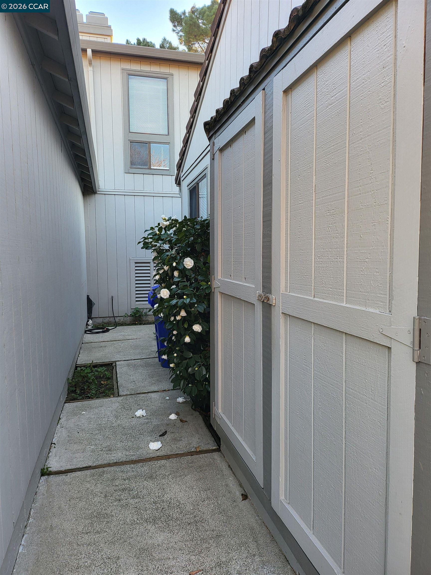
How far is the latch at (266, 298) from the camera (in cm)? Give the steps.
Edges: (256, 294), (275, 301)
Physical size ≈ 9.4 cm
Apparent size = √((275 − 256)² + (301 − 294)²) = 20 px
Focal length ≈ 400 px
Depth = focal length × physical size / apparent size = 400 × 9.4 / 20 = 188.0 cm
